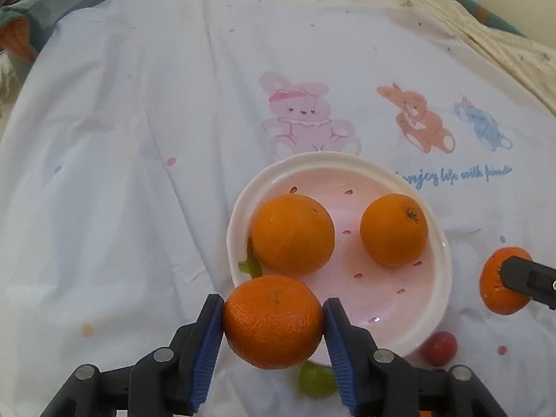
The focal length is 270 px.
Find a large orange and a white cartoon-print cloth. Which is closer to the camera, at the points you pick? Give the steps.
Large orange: pixel (272, 315), depth: about 10.3 cm
White cartoon-print cloth: pixel (139, 128), depth: about 25.6 cm
Comparison: 10.3 < 25.6
Closer to the camera: large orange
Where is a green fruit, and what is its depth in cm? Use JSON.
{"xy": [316, 381], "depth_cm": 16.4}
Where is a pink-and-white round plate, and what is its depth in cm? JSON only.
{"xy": [400, 305], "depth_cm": 21.2}
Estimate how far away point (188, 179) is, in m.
0.241
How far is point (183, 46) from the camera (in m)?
0.333
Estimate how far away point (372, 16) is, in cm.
52.8
